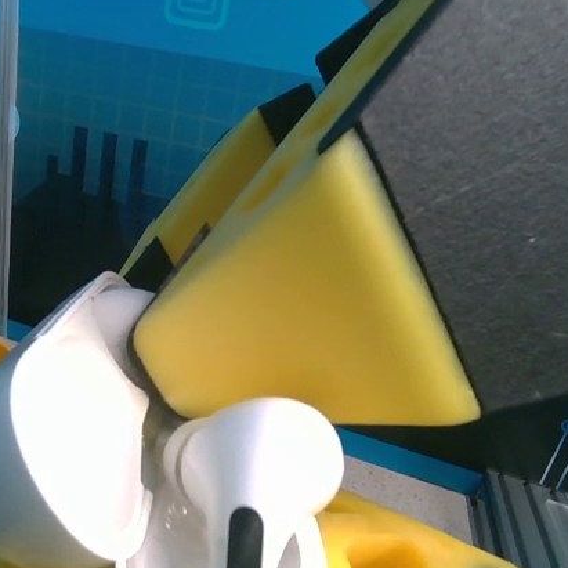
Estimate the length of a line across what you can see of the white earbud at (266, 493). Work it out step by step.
Physical size ≈ 1.8 cm
Endpoints: (206, 516), (343, 465)
Apparent size = sqrt((343 - 206)^2 + (516 - 465)^2) = 146 px
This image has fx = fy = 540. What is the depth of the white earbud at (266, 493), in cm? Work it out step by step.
Depth = focal length * physical size / apparent size = 540 * 1.8 / 146 = 6.7 cm
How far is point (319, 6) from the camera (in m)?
0.568
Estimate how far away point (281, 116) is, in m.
0.125
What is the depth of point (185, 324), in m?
0.069
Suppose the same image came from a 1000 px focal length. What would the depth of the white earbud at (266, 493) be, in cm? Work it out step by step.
Depth = focal length * physical size / apparent size = 1000 * 1.8 / 146 = 12.3 cm
